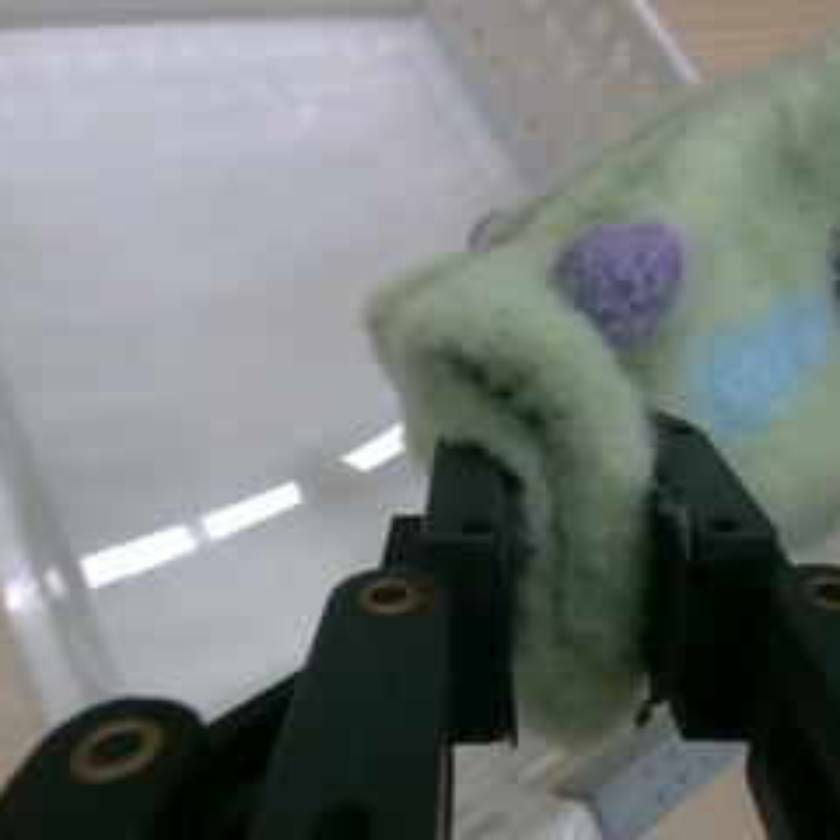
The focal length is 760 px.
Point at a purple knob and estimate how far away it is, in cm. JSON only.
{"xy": [621, 278], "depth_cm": 8.3}
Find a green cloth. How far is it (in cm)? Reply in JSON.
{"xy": [586, 526], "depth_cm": 8.4}
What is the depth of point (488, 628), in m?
0.074
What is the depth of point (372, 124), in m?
0.285
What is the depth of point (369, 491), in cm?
22.2
